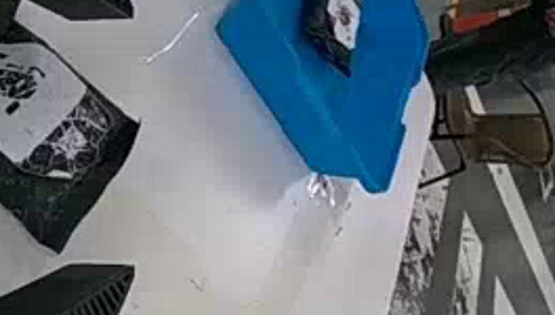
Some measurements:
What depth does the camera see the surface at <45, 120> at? 0.8 feet
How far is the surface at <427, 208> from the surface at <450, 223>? 1.2 feet
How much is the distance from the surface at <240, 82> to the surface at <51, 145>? 0.7 feet
